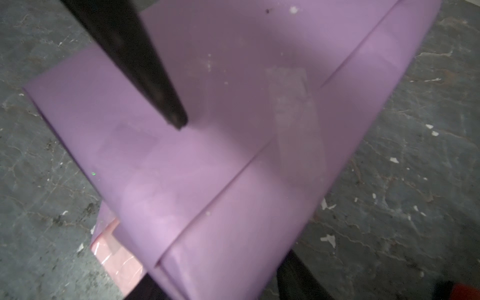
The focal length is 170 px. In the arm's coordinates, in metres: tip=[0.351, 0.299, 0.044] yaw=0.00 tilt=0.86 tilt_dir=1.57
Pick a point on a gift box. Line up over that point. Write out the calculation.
Gift box: at (260, 45)
Spot straight below the gripper: (227, 241)
Gap right in the image ≈ 0.016 m
Gap up in the image ≈ 0.090 m
Image right, in the arm's axes = (cos(yaw), sin(yaw)) = (cos(0.00), sin(0.00)) = (1.000, 0.000)
Image up, in the arm's axes = (-sin(yaw), cos(yaw)) = (0.000, 1.000)
Move = gap right × image right + gap up × image up = 0.016 × (1.000, 0.000) + 0.090 × (0.000, 1.000) = (0.016, 0.090) m
Target = tip + move = (0.351, 0.299) + (0.016, 0.090) = (0.367, 0.389) m
Distance to move = √(0.016² + 0.090²) = 0.091 m
Lined up to begin with (within 0.02 m)? 0.091 ≥ 0.02, so no
